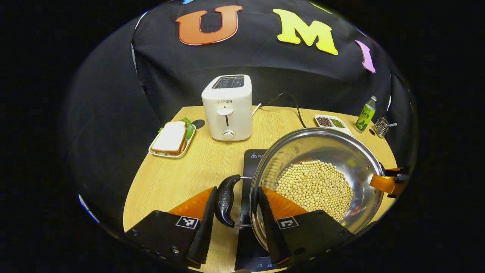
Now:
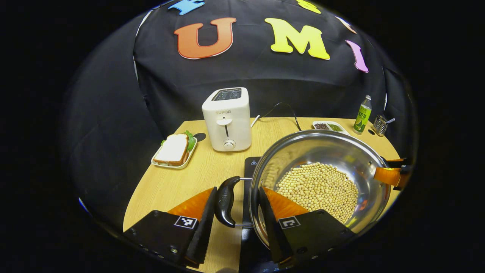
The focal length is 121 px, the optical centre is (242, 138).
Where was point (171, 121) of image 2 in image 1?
[169, 108]
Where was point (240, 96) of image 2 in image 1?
[242, 85]
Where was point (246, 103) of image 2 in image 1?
[248, 93]
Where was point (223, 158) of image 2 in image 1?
[222, 147]
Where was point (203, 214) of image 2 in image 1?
[204, 213]
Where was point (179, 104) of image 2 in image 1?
[177, 90]
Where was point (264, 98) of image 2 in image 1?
[267, 87]
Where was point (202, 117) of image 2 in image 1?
[201, 104]
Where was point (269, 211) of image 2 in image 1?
[268, 211]
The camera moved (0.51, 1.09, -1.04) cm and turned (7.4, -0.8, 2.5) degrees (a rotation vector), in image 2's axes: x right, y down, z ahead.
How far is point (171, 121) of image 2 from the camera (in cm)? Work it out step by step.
Same point in image 1: (169, 108)
Lens distortion: too large to triangulate
Depth ≈ 58.8 cm
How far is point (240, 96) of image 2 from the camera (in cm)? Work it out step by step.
Same point in image 1: (242, 85)
Lens distortion: too large to triangulate
Depth ≈ 30.1 cm
